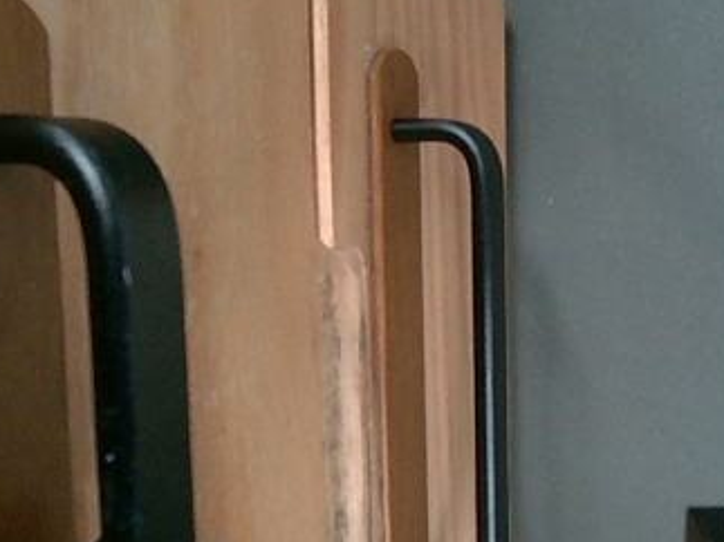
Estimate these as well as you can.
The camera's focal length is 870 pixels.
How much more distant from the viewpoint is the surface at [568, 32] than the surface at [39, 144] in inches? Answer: 9.2
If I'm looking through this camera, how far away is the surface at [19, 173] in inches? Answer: 5.7
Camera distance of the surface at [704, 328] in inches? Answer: 13.8
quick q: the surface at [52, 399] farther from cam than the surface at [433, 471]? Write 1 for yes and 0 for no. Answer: 0
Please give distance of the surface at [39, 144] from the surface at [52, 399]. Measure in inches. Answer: 1.8
